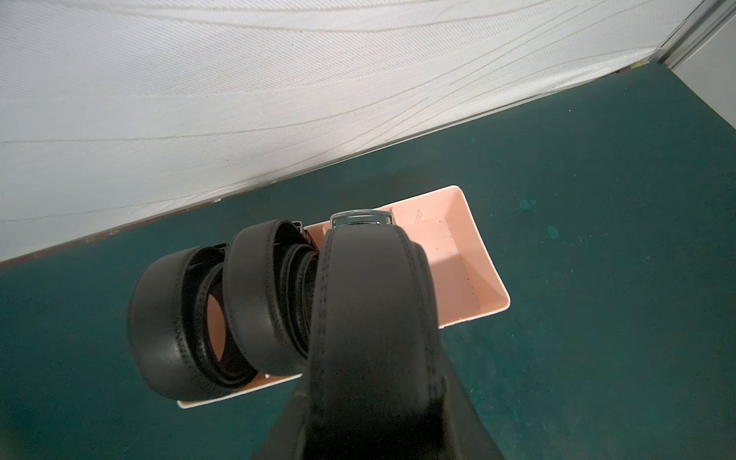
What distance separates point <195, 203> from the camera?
about 14.7 inches
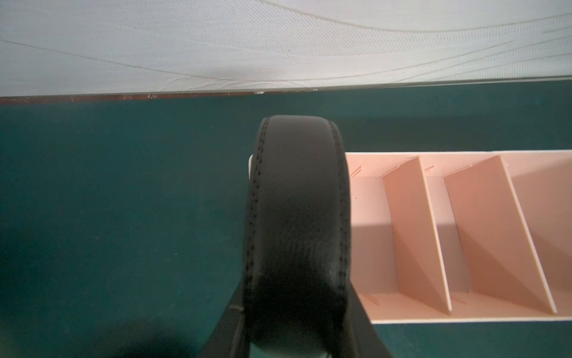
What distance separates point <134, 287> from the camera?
about 7.9 inches
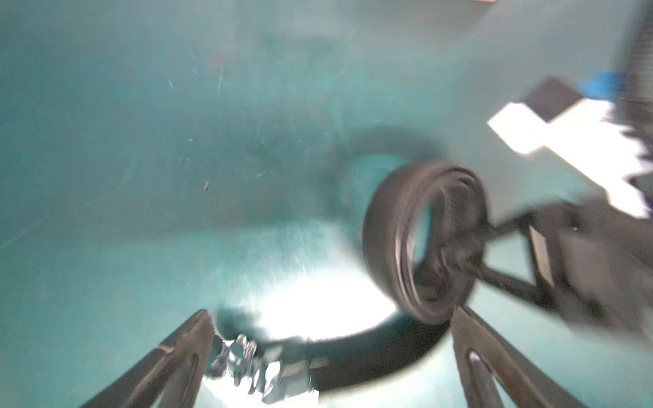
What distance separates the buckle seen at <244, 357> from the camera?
about 7.2 inches
